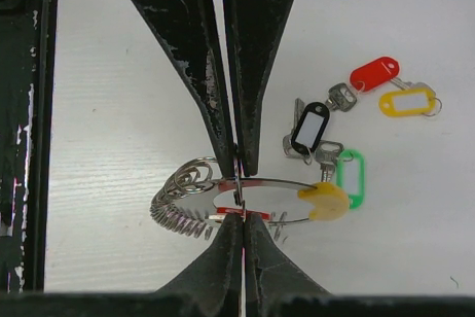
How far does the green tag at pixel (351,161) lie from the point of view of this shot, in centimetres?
The green tag at pixel (351,161) sits about 32.5 centimetres away.
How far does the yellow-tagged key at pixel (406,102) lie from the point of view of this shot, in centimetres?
The yellow-tagged key at pixel (406,102) sits about 34.2 centimetres away.
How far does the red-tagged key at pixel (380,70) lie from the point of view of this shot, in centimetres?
The red-tagged key at pixel (380,70) sits about 34.3 centimetres away.
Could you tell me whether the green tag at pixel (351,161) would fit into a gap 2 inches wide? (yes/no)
Yes
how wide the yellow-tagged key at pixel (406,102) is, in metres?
About 0.023 metres.
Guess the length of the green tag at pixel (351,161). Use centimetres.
4.9 centimetres.
